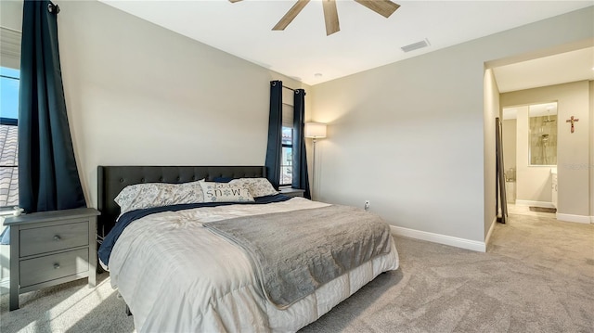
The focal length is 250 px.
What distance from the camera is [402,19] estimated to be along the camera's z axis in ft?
8.78

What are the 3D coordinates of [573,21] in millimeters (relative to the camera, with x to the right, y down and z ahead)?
(2871, -1505, 2557)

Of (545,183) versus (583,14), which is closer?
(583,14)

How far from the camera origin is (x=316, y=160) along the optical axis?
4.91 m

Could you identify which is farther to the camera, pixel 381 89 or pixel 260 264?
pixel 381 89

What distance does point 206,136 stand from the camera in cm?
335

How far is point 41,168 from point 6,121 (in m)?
0.50

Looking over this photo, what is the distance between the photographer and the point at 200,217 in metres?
2.08

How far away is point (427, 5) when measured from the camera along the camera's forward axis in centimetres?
245

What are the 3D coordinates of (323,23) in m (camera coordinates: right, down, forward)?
(0.30, -1.62, 2.79)

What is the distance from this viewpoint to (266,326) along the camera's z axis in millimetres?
1295

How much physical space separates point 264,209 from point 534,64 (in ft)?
15.4

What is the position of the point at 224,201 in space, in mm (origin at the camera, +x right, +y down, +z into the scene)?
(-821, 397, 2770)

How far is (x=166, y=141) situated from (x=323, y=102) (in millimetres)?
2919

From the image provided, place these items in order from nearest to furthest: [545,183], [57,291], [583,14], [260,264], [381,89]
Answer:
[260,264] < [57,291] < [583,14] < [381,89] < [545,183]

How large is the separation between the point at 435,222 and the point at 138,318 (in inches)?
139

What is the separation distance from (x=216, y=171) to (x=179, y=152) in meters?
0.53

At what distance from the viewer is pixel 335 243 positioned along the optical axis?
1.76m

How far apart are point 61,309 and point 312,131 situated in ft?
12.1

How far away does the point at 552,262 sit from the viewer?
2719 mm

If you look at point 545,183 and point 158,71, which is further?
point 545,183

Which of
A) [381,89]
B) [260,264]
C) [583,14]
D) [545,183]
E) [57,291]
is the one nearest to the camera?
[260,264]

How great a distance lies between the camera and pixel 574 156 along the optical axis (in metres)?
4.60
